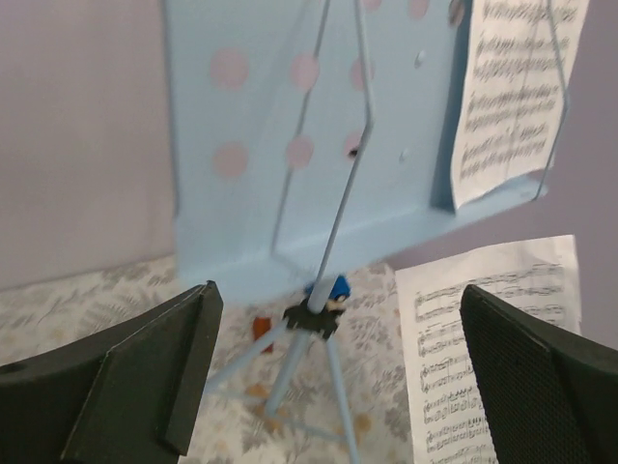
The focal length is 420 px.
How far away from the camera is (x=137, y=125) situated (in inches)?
24.71

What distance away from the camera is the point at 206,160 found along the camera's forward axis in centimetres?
19.6

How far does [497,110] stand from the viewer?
0.351m

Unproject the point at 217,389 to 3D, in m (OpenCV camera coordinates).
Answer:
(-0.141, 0.245, 0.656)

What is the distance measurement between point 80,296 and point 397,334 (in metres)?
0.589

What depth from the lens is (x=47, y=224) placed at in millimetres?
658

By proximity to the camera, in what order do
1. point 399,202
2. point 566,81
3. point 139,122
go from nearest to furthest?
point 399,202
point 566,81
point 139,122

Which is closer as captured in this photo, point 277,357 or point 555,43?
point 555,43

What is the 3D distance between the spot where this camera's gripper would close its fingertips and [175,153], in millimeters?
96

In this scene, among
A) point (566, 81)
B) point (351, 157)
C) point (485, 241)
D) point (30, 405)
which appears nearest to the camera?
point (30, 405)

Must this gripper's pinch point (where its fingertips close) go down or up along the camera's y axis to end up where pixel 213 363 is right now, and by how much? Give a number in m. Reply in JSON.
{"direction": "down", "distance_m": 0.195}

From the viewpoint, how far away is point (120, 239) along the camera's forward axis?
0.753m

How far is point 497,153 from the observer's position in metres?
0.377

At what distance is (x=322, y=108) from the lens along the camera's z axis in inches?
9.15

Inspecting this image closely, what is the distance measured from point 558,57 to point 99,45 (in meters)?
0.527

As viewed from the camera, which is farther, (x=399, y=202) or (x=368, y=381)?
(x=368, y=381)

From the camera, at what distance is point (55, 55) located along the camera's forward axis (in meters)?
0.514

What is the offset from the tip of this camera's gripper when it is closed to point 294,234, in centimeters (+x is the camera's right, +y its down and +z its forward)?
(-1.9, -1.9, 10.0)

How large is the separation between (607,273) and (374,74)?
0.696 metres

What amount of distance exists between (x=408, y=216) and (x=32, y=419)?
279 millimetres

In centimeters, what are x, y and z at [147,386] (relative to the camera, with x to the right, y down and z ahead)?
(-3.7, 3.6, 9.8)

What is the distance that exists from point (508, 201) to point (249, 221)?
265 millimetres

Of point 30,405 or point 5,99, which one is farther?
point 5,99

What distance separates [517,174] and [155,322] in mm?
417

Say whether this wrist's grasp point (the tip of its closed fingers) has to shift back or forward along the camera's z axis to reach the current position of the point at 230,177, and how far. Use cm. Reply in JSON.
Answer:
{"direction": "forward", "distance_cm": 5.9}

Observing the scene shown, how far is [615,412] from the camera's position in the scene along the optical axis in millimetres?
59

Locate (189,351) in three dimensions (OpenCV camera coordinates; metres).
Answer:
(-0.034, 0.035, 0.123)
